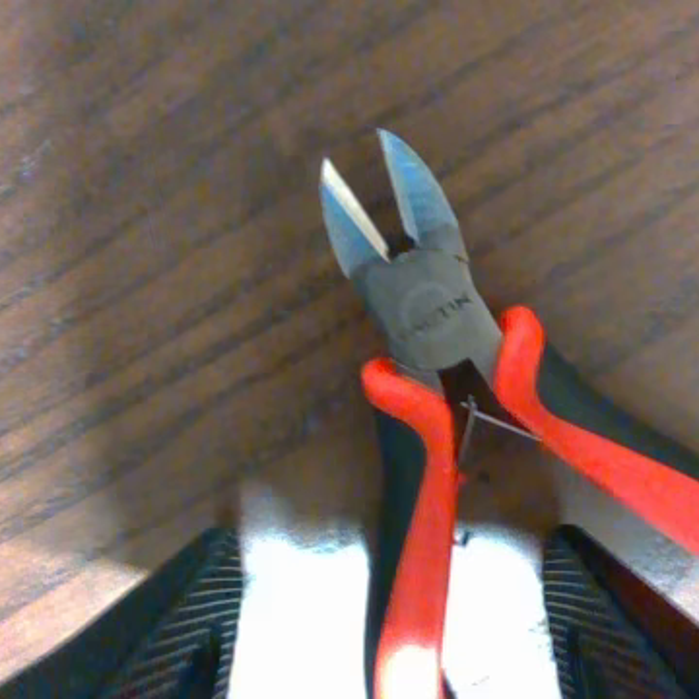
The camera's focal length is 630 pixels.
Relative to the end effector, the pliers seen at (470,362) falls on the right.
